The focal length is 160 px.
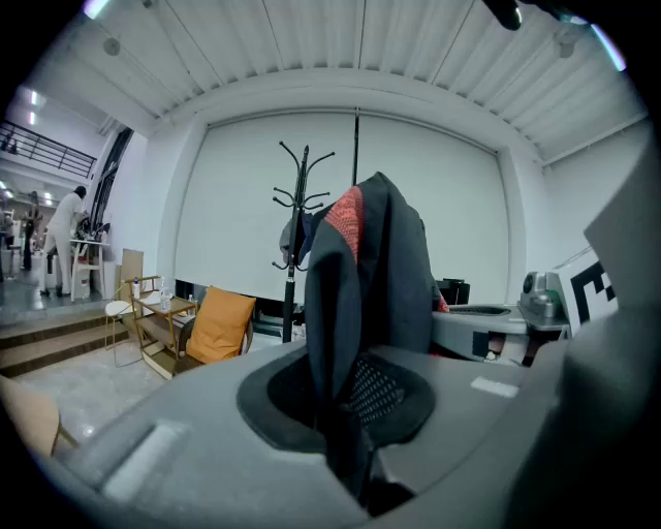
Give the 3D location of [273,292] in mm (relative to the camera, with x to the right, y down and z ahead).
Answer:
(-461, 241, 1180)

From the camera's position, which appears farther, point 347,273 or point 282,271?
point 282,271

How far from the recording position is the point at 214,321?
0.84m

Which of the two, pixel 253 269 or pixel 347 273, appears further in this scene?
pixel 253 269

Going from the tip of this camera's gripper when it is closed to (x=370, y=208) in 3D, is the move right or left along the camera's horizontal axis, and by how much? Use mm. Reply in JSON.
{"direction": "right", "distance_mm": 19}

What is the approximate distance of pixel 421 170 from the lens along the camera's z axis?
46.45 inches

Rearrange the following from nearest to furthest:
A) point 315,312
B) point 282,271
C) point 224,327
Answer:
point 315,312
point 224,327
point 282,271

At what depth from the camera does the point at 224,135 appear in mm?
1227

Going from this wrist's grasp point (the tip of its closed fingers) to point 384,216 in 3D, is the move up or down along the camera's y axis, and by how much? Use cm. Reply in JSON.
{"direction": "up", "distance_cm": 8.7}

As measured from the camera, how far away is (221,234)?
1205 mm

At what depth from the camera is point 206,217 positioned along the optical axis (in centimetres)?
121.2

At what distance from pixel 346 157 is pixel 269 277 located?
1198 mm

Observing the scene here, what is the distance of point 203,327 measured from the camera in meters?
0.82

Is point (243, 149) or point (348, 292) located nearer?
point (348, 292)

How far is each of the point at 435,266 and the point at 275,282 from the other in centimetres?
131.2

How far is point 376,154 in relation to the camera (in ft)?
3.90

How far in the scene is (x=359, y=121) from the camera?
119.9cm

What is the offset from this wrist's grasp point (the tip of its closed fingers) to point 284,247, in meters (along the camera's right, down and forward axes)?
(-0.263, -0.136, 0.715)

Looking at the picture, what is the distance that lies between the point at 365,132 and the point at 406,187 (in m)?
0.66

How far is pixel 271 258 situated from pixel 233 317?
0.52 m

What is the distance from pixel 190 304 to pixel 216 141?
171.2 cm

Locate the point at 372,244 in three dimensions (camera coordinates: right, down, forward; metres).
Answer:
(0.028, -0.013, 0.106)

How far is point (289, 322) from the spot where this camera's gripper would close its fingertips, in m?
0.76

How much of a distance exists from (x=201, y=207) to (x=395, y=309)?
1.81 metres

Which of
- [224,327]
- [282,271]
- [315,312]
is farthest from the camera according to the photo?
[282,271]

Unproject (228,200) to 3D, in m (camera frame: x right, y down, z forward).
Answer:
(-0.929, -0.560, 1.211)

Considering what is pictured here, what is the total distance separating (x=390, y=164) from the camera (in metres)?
1.18
